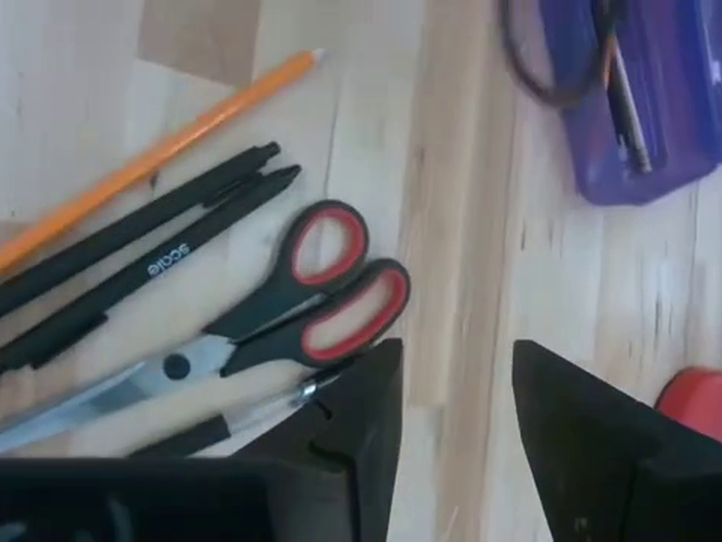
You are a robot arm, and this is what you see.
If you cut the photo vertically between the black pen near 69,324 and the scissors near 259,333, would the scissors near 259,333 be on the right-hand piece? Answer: yes
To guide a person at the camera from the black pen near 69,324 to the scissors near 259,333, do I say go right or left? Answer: right
